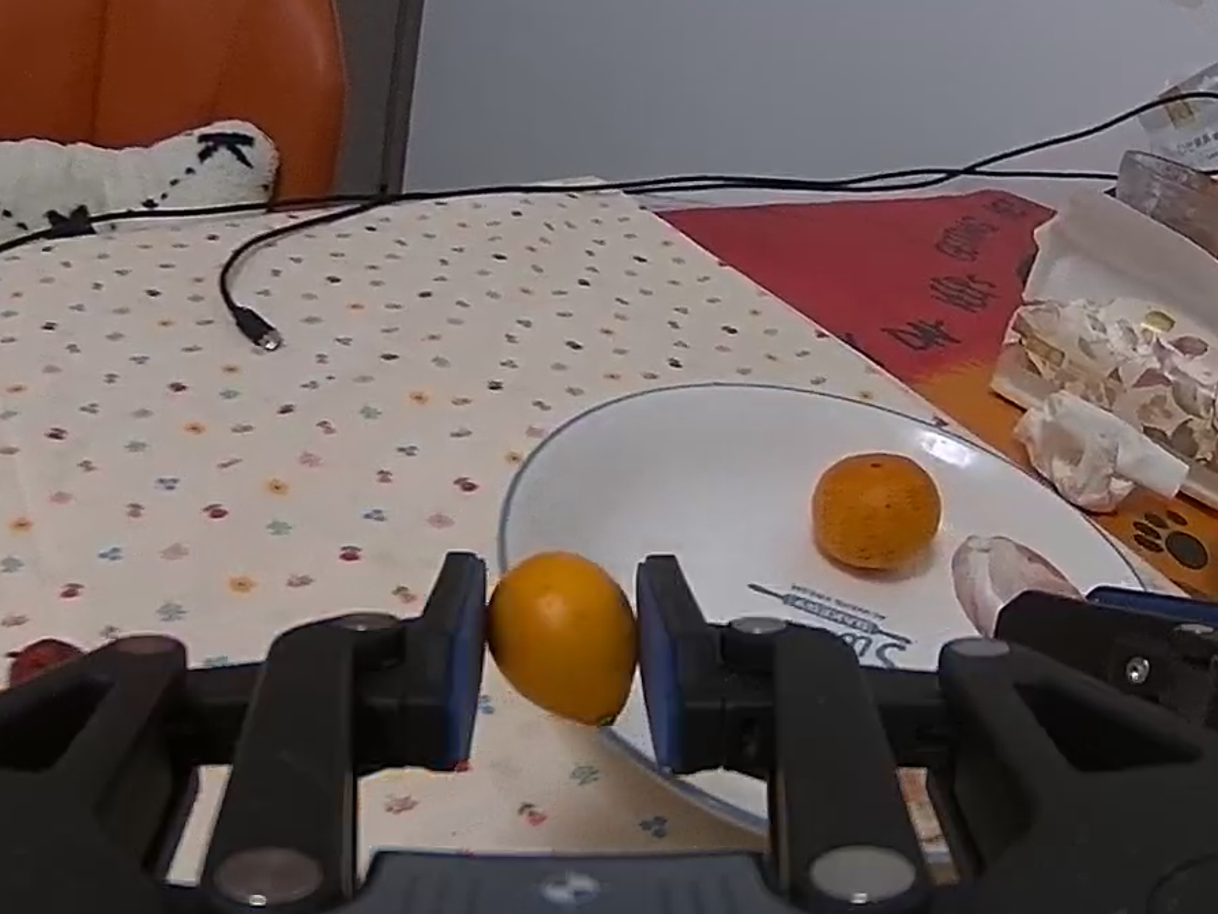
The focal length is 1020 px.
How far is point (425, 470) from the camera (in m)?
0.357
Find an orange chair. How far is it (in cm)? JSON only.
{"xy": [85, 44], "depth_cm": 82.1}
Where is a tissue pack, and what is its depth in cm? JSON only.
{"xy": [1135, 357], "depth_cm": 43.1}
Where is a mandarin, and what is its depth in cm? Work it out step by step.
Position in the image: (876, 510)
Edges: (876, 452), (876, 576)
Size in pixels = 576 − 452 = 124 px
Actual size ≈ 4.1 cm
Depth = focal length × actual size ÷ size in pixels = 1020 × 4.1 ÷ 124 = 33.7 cm
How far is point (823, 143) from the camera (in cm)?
112.0
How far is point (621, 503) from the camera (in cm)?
32.2
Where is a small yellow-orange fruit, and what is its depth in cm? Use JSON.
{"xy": [561, 636], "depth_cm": 13.4}
